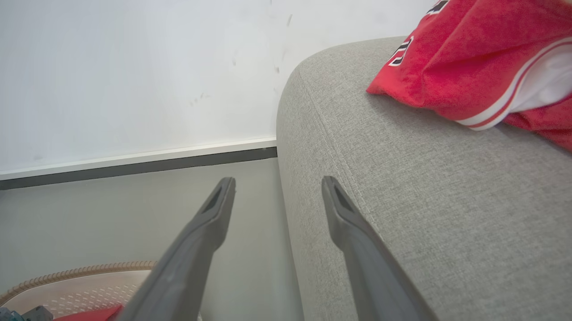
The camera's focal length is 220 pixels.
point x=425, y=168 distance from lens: 13 cm
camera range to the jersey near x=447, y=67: 13 cm
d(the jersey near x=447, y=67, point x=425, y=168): 6 cm
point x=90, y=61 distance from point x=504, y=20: 62 cm
